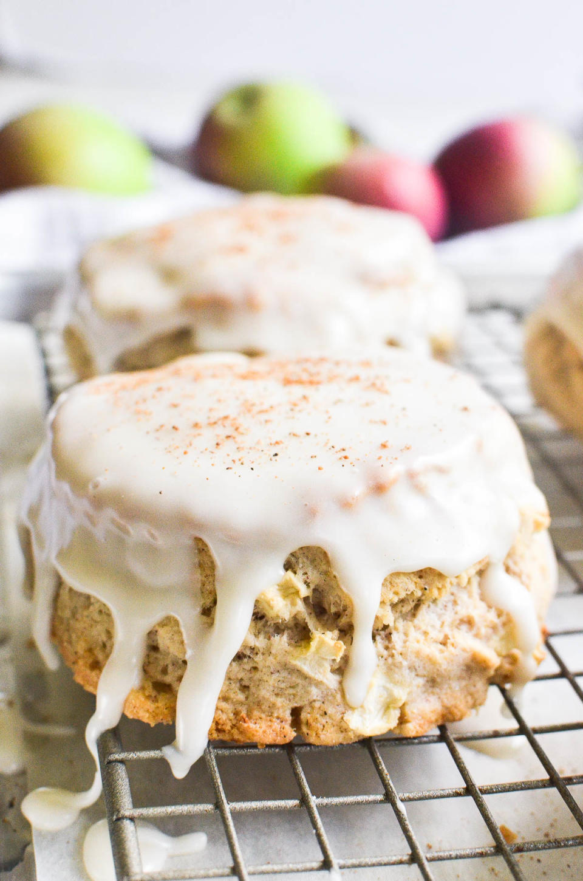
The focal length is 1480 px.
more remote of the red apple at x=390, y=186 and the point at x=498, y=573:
red apple at x=390, y=186
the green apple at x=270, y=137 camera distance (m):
0.626
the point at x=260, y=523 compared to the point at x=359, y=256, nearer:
point at x=260, y=523
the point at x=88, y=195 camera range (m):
0.599
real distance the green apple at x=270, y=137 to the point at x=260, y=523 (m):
0.324
